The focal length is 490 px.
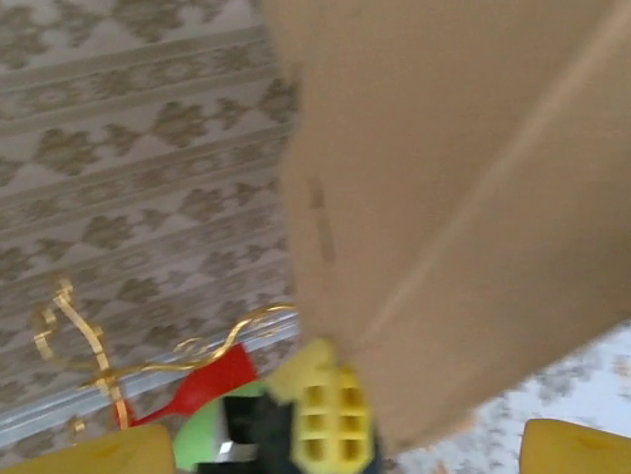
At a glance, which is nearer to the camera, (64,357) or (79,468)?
(79,468)

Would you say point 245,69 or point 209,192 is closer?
point 245,69

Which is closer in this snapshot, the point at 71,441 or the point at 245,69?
the point at 245,69

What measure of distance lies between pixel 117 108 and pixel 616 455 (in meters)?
0.61

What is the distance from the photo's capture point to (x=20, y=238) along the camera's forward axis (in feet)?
2.13

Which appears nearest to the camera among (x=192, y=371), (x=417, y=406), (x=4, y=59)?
(x=417, y=406)

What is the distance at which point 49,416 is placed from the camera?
2.916ft

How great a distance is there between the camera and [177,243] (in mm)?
766

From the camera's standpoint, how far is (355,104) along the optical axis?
9.12 inches

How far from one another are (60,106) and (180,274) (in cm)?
33.8

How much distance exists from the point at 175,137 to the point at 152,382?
1.707ft

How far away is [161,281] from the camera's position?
2.657ft

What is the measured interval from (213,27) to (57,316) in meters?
0.50

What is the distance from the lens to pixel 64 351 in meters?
0.83

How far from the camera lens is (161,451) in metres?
0.09

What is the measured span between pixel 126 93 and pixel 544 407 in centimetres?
52.8

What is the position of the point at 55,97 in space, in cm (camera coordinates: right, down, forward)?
(-27.8, -14.9, 54.6)

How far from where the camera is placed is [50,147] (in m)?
0.58

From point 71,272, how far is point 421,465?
56.9 cm

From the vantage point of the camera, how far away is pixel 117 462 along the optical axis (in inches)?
2.98

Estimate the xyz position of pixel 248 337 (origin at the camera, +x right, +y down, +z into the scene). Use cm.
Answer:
(-13.3, 20.2, 98.3)

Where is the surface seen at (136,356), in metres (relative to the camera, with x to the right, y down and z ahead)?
(-0.334, 0.224, 0.925)

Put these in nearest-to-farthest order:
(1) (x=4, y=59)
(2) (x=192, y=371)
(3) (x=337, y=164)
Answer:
(3) (x=337, y=164)
(1) (x=4, y=59)
(2) (x=192, y=371)
